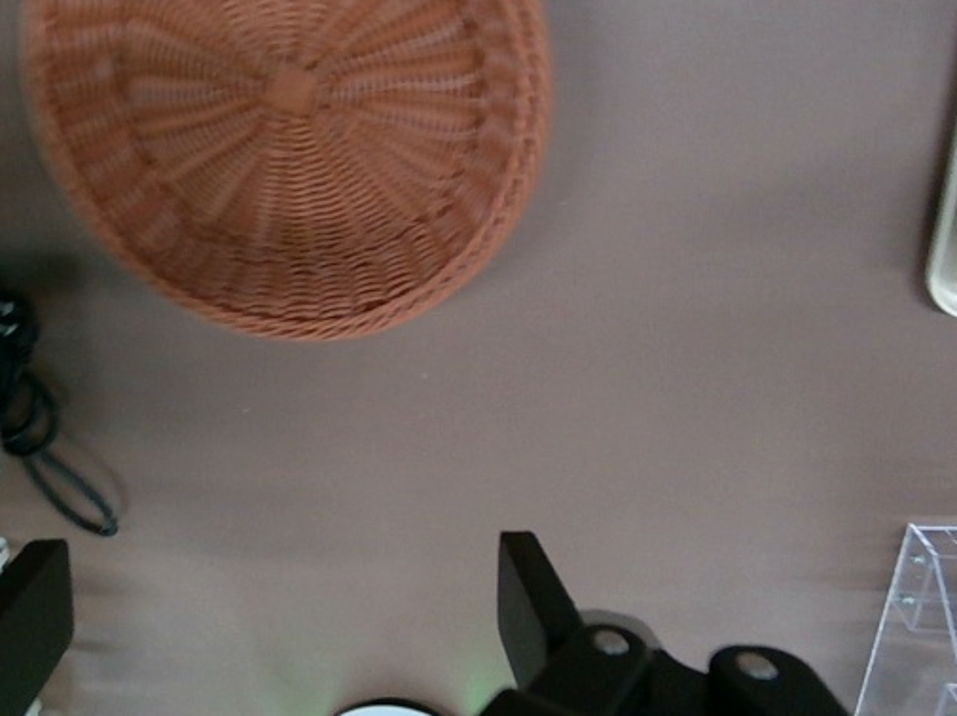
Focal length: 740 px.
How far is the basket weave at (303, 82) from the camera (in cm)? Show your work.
Actual size ≈ 28.9 cm
Opposite edges: (27, 82), (548, 82)
Apparent size = 548 - 27 = 521 px
Distance from the camera = focal length × actual size / apparent size = 740 × 28.9 / 521 = 41.0 cm
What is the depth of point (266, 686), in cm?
69.1
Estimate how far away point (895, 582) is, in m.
0.562
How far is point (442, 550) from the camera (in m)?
0.597
